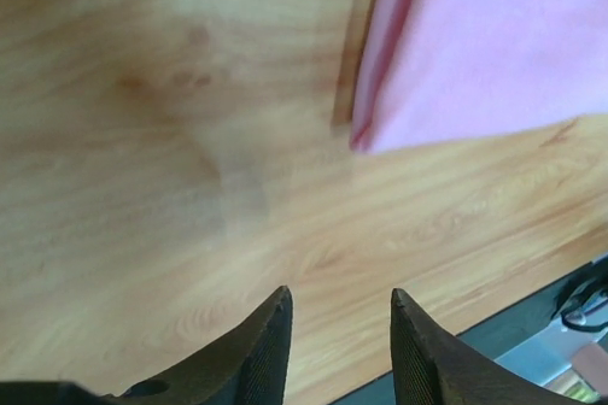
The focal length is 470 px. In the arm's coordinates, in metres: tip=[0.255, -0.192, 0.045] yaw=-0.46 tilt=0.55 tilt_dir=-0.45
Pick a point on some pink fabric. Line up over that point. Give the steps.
Pink fabric: pixel (497, 36)
Where the gripper would land: (285, 222)
Gap right in the image ≈ 0.061 m
Gap up in the image ≈ 0.064 m
Image right, in the arm's axes = (cos(yaw), sin(yaw)) = (cos(-0.46), sin(-0.46)) = (0.896, -0.444)
Image up, in the arm's axes = (-sin(yaw), cos(yaw)) = (0.444, 0.896)
Move = gap right · image right + gap up · image up = 0.061 · (0.896, -0.444) + 0.064 · (0.444, 0.896) = (0.083, 0.030) m
New position = tip + move = (0.255, -0.192) + (0.083, 0.030) = (0.338, -0.162) m
Distance to move = √(0.083² + 0.030²) = 0.088 m
Lined up already (within 0.02 m)? 0.088 ≥ 0.02, so no
